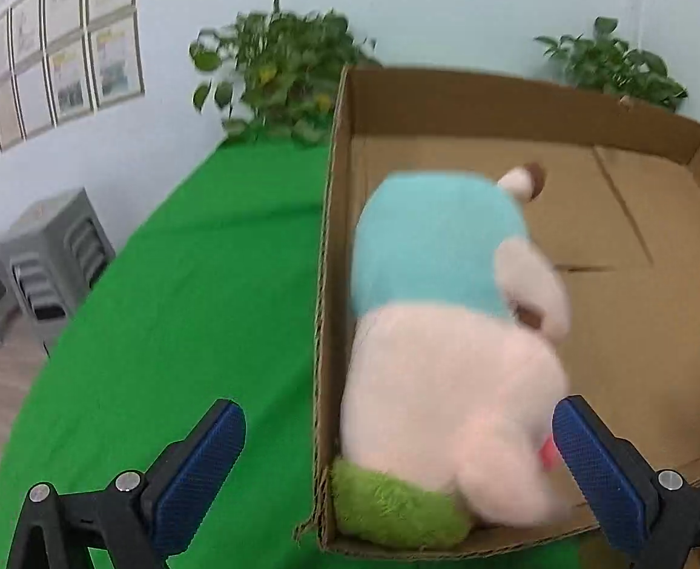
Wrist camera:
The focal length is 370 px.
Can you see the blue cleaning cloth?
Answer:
No
Depth-wise, which is further back, pixel (659, 452) or the open cardboard box located at (670, 257)? Answer in a sentence.
Answer:
Of pixel (659, 452) and the open cardboard box located at (670, 257), the one sitting further away is the open cardboard box located at (670, 257).
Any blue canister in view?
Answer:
No
